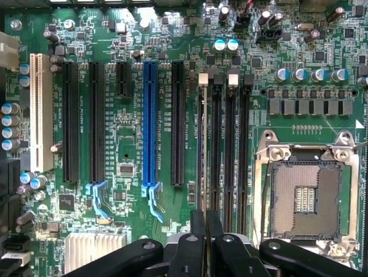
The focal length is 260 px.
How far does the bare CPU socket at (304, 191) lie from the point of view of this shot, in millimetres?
Roughly 193 millimetres.
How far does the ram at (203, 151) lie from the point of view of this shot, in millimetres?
Roughly 195 millimetres.
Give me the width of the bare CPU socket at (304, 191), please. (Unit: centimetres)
Roughly 4.9 centimetres.
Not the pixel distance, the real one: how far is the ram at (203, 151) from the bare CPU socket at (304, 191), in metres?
Roughly 0.081 metres.
